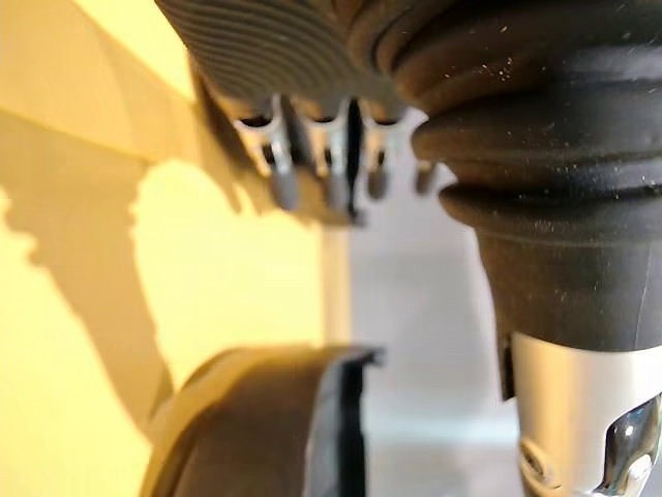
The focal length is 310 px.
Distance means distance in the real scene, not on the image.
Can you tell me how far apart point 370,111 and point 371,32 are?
0.160 feet

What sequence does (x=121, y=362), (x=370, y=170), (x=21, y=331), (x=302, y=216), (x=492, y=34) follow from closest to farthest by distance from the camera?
(x=492, y=34) → (x=21, y=331) → (x=121, y=362) → (x=370, y=170) → (x=302, y=216)

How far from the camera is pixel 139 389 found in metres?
0.098

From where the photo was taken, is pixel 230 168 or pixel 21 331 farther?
pixel 230 168

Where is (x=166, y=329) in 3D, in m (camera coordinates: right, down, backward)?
(-0.061, 0.025, -0.109)

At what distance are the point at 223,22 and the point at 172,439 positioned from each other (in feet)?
0.381

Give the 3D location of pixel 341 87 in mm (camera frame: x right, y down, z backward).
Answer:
(0, -51, -94)

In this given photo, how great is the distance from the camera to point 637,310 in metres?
0.048

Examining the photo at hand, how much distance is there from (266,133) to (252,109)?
1.3 centimetres

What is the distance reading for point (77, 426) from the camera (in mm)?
81

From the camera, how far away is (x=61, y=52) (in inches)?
3.18

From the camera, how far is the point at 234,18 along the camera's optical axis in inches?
2.74

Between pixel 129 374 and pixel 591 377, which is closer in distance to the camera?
pixel 591 377

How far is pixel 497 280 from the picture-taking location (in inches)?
2.39

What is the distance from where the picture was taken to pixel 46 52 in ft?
0.254

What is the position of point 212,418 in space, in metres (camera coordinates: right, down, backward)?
(-0.040, 0.050, -0.099)

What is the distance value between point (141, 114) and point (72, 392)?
0.085 meters

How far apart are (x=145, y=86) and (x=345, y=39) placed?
3.01 inches

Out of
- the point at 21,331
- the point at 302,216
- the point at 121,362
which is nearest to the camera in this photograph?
the point at 21,331

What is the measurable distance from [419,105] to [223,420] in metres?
0.104

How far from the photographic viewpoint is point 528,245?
5.3 centimetres

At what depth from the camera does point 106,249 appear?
9.1cm

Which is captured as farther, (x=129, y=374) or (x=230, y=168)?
(x=230, y=168)
